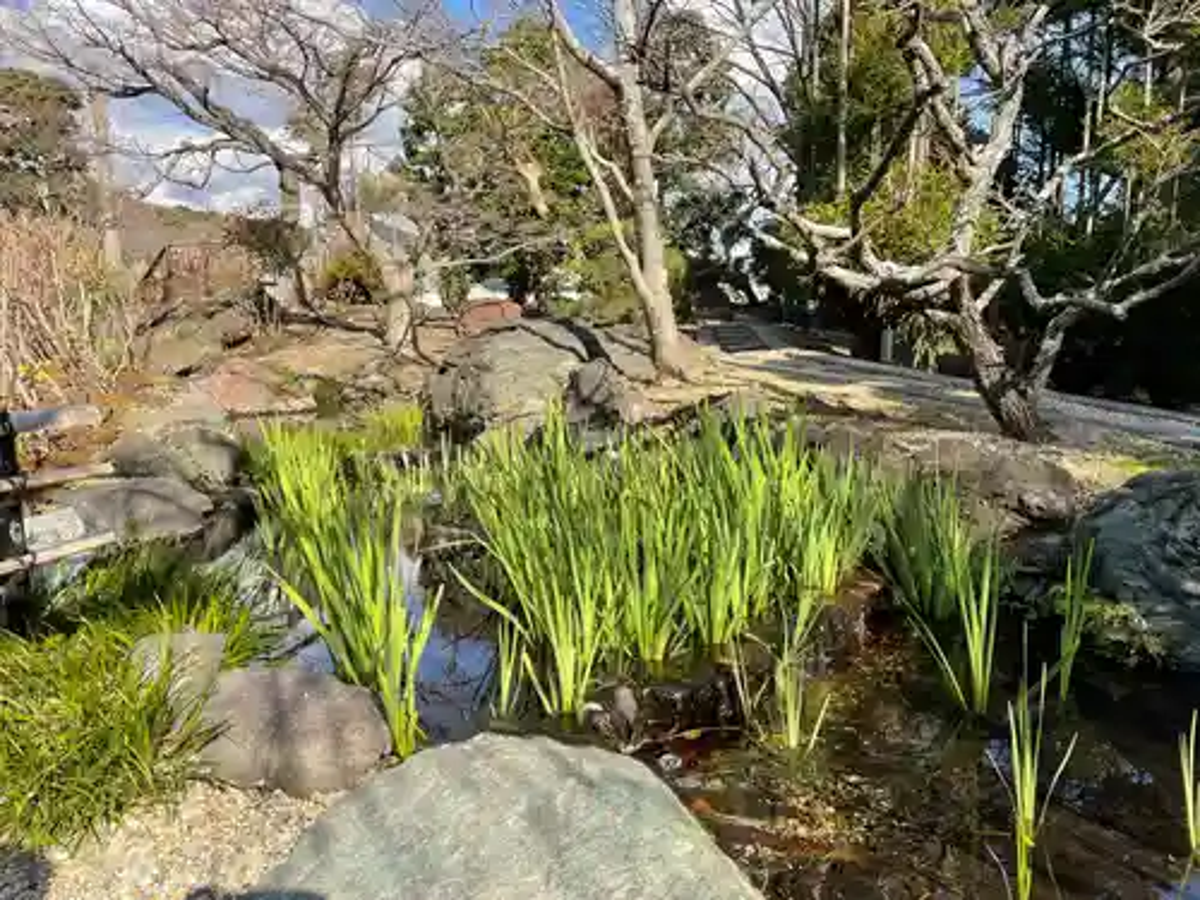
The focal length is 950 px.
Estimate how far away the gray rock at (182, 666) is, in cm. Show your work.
Endpoints: (133, 657), (224, 657)
Actual span ≈ 21.9 cm
Span in the image = 224 - 133 = 91 px
Depth = focal length * actual span / span in the image = 950 * 21.9 / 91 = 228.6 cm
